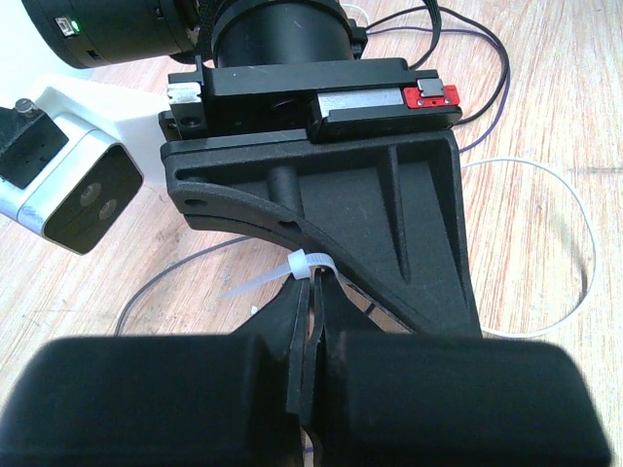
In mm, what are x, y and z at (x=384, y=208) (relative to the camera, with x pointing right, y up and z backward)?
(27, 10, -139)

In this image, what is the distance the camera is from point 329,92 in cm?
12.2

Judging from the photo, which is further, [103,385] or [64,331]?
[64,331]

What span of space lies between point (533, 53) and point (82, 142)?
264 mm

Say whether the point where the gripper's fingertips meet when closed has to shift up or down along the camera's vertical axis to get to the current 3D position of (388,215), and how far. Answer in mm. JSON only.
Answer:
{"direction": "up", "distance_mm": 25}

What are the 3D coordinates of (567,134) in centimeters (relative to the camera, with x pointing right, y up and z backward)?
(13.9, 5.5, -20.5)

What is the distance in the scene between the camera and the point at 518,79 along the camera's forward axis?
0.238 meters

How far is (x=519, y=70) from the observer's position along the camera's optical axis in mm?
241

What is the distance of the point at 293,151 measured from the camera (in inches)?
4.91

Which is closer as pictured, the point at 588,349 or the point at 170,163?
the point at 170,163

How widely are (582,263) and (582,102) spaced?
3.96 inches

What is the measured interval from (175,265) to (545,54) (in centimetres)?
28.9

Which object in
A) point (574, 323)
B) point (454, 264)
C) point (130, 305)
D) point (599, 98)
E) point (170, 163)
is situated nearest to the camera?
point (170, 163)

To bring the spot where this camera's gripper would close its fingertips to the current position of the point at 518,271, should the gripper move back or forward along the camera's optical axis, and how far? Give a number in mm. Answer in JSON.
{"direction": "forward", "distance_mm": 30}

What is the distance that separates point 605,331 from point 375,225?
108 mm

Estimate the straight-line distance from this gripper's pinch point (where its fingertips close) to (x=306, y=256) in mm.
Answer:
26

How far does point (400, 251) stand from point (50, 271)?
0.352 metres

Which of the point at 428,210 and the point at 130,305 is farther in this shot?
the point at 130,305

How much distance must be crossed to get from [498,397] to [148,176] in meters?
0.155

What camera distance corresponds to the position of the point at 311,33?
0.442 ft

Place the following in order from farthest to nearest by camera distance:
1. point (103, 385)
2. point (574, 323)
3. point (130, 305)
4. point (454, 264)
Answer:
point (130, 305), point (574, 323), point (454, 264), point (103, 385)

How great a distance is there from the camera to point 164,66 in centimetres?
48.4

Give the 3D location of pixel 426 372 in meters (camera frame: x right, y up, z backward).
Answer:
(0.010, -0.012, -0.032)

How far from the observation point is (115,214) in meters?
0.156

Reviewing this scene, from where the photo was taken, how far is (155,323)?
0.857 ft

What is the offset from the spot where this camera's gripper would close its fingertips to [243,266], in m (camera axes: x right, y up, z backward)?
(-0.039, -0.003, -0.105)

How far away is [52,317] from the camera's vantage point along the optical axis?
31.4cm
